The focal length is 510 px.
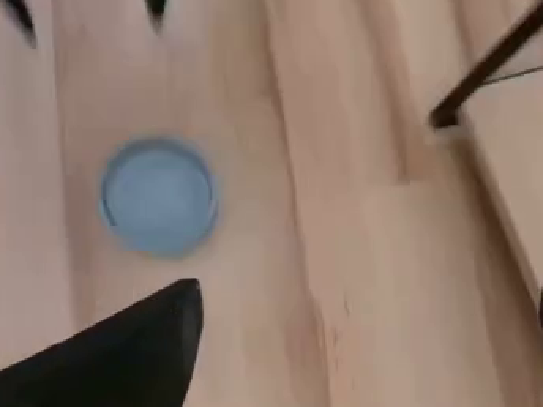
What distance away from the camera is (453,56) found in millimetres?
361

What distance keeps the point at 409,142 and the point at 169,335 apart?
284mm

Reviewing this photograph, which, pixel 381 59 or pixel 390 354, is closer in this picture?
pixel 390 354

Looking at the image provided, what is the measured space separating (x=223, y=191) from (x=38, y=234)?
4.23 inches

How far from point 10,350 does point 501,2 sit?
1.321 feet

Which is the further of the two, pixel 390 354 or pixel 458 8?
pixel 458 8

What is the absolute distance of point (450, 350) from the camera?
31.5 centimetres

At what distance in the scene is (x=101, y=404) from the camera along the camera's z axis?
0.232 ft

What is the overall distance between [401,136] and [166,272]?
17.6 centimetres

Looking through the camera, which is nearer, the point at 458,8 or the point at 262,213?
the point at 262,213

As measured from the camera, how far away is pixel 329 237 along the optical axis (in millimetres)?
324

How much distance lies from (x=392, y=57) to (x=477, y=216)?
0.127 meters

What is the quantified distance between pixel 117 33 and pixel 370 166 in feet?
0.602

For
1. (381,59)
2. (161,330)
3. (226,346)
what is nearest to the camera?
(161,330)

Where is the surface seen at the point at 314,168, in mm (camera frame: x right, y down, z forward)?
(29, -23, 333)

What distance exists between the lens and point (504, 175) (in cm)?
29.6

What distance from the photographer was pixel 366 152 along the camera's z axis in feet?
1.111

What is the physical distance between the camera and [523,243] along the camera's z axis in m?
0.288

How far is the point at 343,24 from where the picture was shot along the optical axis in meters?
0.358

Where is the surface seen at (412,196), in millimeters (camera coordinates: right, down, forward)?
(95, -5, 335)

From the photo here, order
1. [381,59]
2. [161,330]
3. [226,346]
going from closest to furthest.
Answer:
[161,330], [226,346], [381,59]

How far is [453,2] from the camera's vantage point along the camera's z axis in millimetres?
370

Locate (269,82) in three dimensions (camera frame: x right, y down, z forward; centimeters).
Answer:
(0.0, -8.0, 34.3)
